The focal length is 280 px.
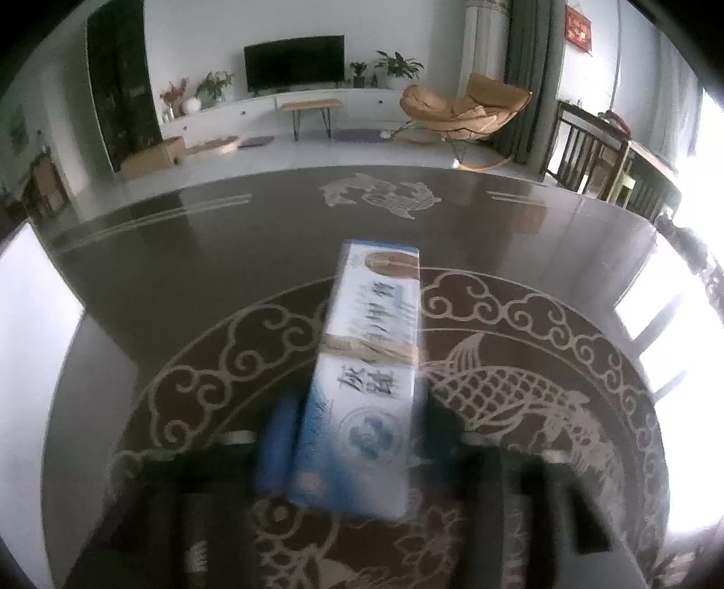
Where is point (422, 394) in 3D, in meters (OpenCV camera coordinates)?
(0.026, 0.031, 0.100)

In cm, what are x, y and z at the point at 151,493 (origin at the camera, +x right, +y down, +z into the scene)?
(-5.5, 4.8, 4.8)

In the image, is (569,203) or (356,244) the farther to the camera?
(569,203)

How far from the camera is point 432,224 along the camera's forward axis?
0.212 meters

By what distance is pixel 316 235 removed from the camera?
201 millimetres

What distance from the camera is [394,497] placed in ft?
0.248

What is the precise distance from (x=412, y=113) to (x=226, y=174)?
127.3 cm

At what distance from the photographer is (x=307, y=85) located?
1.831 m

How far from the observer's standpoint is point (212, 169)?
5.425 feet

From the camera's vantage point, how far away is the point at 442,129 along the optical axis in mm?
1296

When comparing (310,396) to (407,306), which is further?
(407,306)

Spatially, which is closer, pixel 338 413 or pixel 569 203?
pixel 338 413

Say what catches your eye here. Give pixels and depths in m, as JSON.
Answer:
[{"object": "bench", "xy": [315, 105], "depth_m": 1.751}, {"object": "long white cabinet", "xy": [260, 110], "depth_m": 1.855}]

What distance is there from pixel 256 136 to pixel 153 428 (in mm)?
2659

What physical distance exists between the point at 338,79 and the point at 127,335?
2.668 m

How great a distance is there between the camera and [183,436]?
0.346 ft

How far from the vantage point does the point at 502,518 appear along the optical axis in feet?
0.143

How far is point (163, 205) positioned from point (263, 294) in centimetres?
23.4
